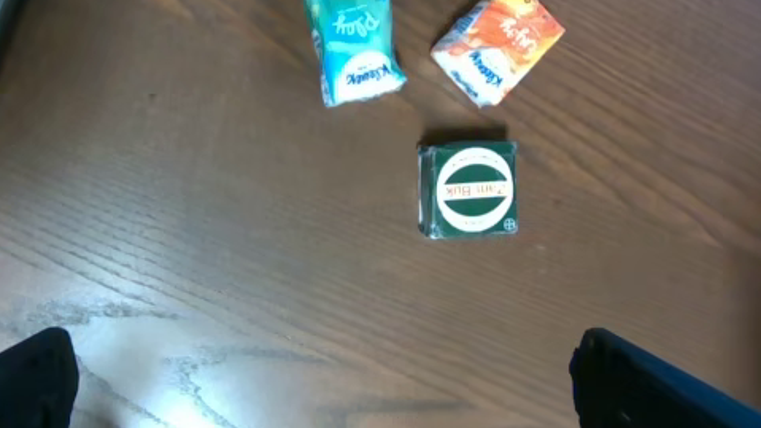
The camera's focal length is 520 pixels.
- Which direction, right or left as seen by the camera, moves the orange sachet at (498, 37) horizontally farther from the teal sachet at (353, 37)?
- Right.
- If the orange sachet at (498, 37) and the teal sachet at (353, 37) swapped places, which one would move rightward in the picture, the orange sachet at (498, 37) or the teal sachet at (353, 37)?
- The teal sachet.
